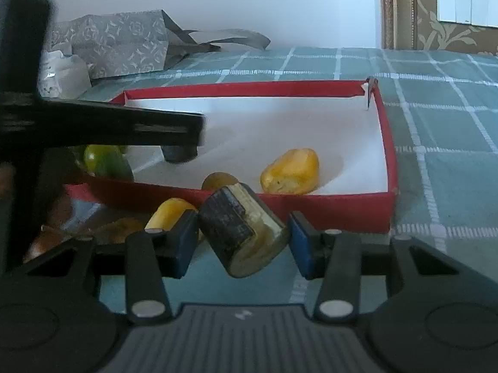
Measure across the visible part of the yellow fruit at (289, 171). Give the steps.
Physical size: about 4.3 cm
Endpoints: (262, 171), (319, 171)
Size in pixels = 319 - 262 = 57 px
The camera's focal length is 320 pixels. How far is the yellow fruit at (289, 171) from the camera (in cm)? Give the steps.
Depth = focal length * physical size / size in pixels = 320 * 4.3 / 57 = 24.1 cm
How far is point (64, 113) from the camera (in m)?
0.141
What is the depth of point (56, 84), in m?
0.499
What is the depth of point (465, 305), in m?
0.048
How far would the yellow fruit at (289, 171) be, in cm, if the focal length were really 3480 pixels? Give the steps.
Depth = focal length * physical size / size in pixels = 3480 * 4.3 / 57 = 262.5 cm
